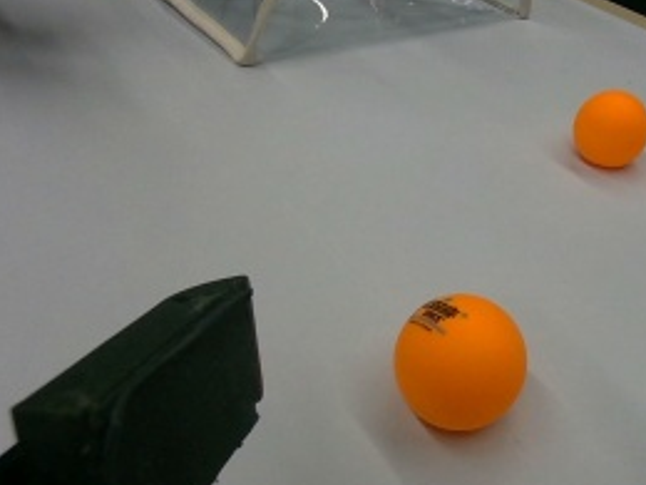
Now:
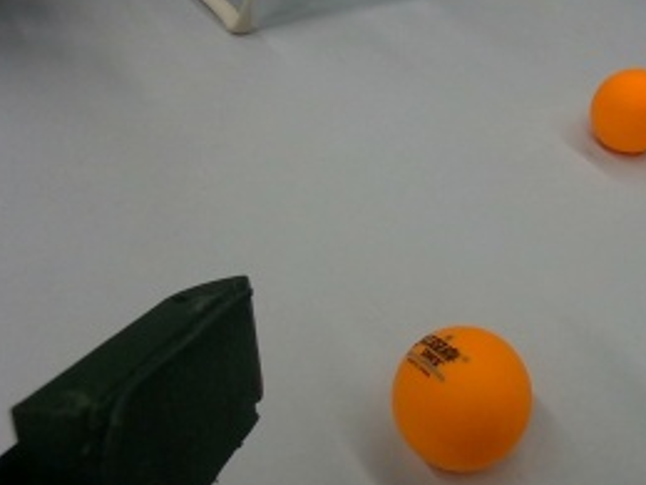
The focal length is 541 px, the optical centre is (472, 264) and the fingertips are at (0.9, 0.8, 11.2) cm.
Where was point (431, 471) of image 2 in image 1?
[430, 434]
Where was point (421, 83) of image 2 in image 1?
[414, 108]
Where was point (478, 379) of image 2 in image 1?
[476, 333]
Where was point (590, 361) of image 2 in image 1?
[580, 344]
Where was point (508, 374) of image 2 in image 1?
[504, 332]
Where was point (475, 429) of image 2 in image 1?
[473, 383]
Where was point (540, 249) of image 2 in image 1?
[530, 248]
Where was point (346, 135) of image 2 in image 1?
[345, 150]
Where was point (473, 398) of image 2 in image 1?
[472, 351]
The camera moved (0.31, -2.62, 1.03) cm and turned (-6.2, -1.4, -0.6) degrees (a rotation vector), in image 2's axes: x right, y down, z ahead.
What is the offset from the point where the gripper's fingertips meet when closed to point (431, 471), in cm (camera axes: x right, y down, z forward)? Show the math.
Same point in image 1: (430, 434)
Lens distortion: small
Corrected for the turn = (430, 434) rotated by (6.2, 1.4, 0.6) degrees = (443, 371)
Disparity in y = 371 - 471 = -100 px
Pixels from centre = 371 - 264 = 107 px
Depth = (focal length * move down - pixels from centre * move ahead) / disparity = (541 * (-2.62) - 107 * 1.03) / (-100) = (-1417.42 - 110.21) / (-100) = -1527.63 / (-100) = 15.3 cm
Right of the camera = (x - centre x) * depth / focal length = (431 - 472) * 15.3 / 541 = -1.2 cm
Down from the camera = (y - centre y) * depth / focal length = (471 - 264) * 15.3 / 541 = 5.9 cm
From the fingertips = (right, down, depth) - fingertips = (-1.2, 5.9, 15.3) - (0.9, 0.8, 11.2) = (-2.1, 5.1, 4.1) cm
Between the fingers? no
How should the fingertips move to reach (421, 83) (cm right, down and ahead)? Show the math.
Same point in image 1: (414, 108)
Lens distortion: small
Corrected for the turn = (414, 108) rotated by (6.2, 1.4, 0.6) degrees = (427, 42)
Disparity in y = 42 - 83 = -41 px
Pixels from centre = 42 - 264 = -222 px
Depth = (focal length * move down - pixels from centre * move ahead) / disparity = (541 * (-2.62) - (-222) * 1.03) / (-41) = (-1417.42 - (-228.66)) / (-41) = -1188.76 / (-41) = 29.0 cm
Right of the camera = (x - centre x) * depth / focal length = (421 - 472) * 29.0 / 541 = -2.7 cm
Down from the camera = (y - centre y) * depth / focal length = (83 - 264) * 29.0 / 541 = -9.7 cm
From the fingertips = (right, down, depth) - fingertips = (-2.7, -9.7, 29.0) - (0.9, 0.8, 11.2) = (-3.6, -10.5, 17.8) cm
Between the fingers? no
